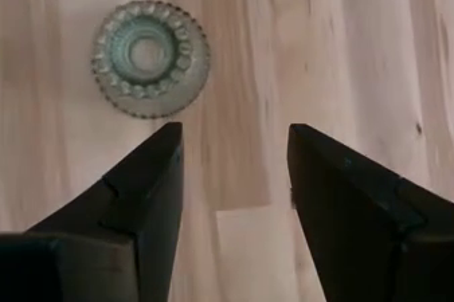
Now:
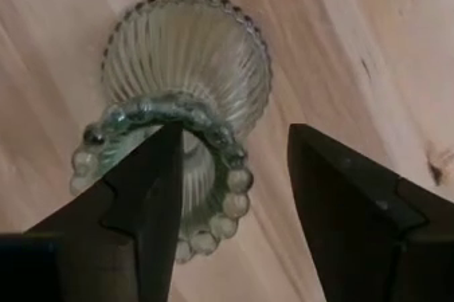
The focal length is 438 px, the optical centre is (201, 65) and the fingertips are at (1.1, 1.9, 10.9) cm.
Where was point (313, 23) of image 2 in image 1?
[243, 65]
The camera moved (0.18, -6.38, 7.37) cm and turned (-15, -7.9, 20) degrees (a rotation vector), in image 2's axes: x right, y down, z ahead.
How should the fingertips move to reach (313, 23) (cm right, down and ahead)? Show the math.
Same point in image 1: (243, 65)
Lens distortion: small
With the camera's turn undone = (243, 65) rotated by (15, 7.9, -20) degrees = (284, -78)
Parallax in y = -78 - 23 = -101 px
Pixels from centre = -78 - 65 = -143 px
Depth = (focal length · move down - pixels from centre · move ahead) / parallax = (438 · (-6.38) - (-143) · 7.37) / (-101) = (-2794.44 - (-1053.91)) / (-101) = -1740.53 / (-101) = 17.2 cm
Right of the camera = (x - centre x) · depth / focal length = (313 - 201) · 17.2 / 438 = 4.4 cm
Down from the camera = (y - centre y) · depth / focal length = (23 - 65) · 17.2 / 438 = -1.6 cm
Offset = (right, down, depth) - fingertips = (4.4, -1.6, 17.2) - (1.1, 1.9, 10.9) = (3.3, -3.5, 6.3) cm
Would closing now pinch that exact spot? no
